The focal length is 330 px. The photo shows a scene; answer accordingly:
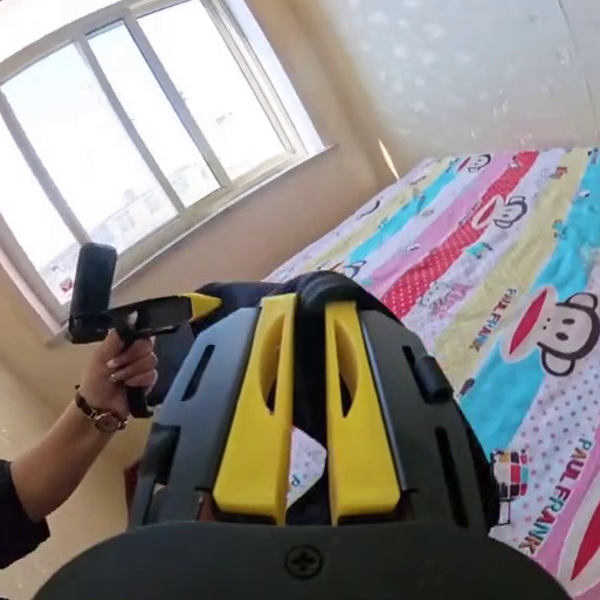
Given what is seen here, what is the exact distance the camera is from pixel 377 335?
98mm

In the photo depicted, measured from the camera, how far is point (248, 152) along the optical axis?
72.85 inches

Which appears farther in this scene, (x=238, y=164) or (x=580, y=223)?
(x=238, y=164)

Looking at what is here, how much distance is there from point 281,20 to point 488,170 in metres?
1.474

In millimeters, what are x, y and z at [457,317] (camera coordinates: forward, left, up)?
(652, -336, -36)

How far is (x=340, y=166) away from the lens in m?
1.893

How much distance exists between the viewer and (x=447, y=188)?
49.06 inches

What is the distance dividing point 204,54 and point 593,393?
7.449 feet

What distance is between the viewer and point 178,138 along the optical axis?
164.1 centimetres

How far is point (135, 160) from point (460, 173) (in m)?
1.623

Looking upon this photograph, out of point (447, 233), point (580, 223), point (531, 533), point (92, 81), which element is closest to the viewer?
point (531, 533)

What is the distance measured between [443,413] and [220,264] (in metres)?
1.677

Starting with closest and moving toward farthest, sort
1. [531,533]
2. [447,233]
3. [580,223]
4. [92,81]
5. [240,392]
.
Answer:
1. [240,392]
2. [531,533]
3. [580,223]
4. [447,233]
5. [92,81]

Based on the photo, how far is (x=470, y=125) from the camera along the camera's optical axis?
1324 mm

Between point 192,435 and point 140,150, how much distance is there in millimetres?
1883

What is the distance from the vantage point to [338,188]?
190.2cm

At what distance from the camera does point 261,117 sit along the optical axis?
1850 millimetres

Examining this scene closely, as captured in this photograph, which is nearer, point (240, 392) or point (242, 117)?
point (240, 392)

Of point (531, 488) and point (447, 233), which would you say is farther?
point (447, 233)

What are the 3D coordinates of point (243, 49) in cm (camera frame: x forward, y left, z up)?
(166.1, 34.7, 152.2)

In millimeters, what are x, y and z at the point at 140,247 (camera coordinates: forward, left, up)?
(1600, 832, 278)

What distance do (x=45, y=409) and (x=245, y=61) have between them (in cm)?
224.5

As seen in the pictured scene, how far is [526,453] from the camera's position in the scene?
369mm
